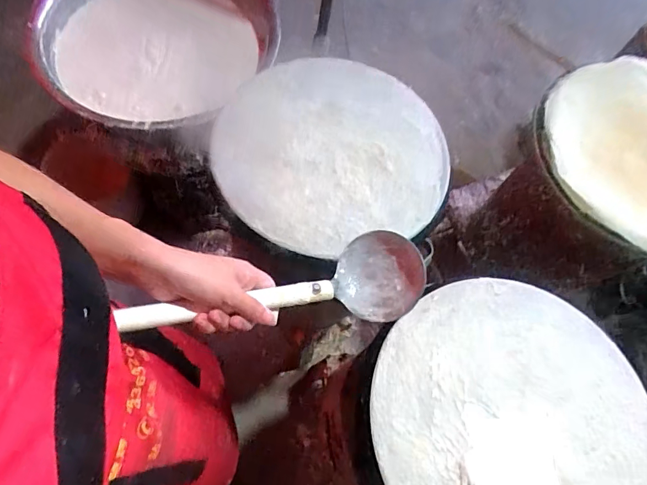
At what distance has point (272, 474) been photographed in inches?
47.51

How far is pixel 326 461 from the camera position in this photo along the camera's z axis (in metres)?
1.195

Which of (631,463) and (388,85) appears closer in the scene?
(631,463)

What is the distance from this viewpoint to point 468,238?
1.087 metres

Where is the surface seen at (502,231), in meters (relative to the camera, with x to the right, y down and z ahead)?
(0.379, -0.024, 0.958)

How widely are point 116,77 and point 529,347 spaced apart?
1097 mm

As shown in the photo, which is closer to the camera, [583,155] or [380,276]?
[380,276]

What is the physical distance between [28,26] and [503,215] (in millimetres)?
1109

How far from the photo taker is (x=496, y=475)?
1.717 ft

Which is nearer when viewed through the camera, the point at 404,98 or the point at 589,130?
the point at 589,130

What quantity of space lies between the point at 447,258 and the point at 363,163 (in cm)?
53.1

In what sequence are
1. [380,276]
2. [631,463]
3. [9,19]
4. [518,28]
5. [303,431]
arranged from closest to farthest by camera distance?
[380,276]
[631,463]
[9,19]
[303,431]
[518,28]

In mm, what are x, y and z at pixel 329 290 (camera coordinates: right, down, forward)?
(5, 49, 454)

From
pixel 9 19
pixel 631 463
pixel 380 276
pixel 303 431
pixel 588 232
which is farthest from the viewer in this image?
pixel 303 431

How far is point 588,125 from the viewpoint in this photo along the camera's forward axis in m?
0.732

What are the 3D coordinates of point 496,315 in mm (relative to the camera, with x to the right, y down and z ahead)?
(237, 101, 620)

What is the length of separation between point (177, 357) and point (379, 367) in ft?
0.958

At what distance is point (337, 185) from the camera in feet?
2.184

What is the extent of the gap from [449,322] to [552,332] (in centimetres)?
14.3

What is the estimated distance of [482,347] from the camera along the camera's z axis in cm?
59.7

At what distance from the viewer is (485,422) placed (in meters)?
0.550

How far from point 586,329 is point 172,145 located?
2.657 feet

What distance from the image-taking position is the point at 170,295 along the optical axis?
38.7 cm
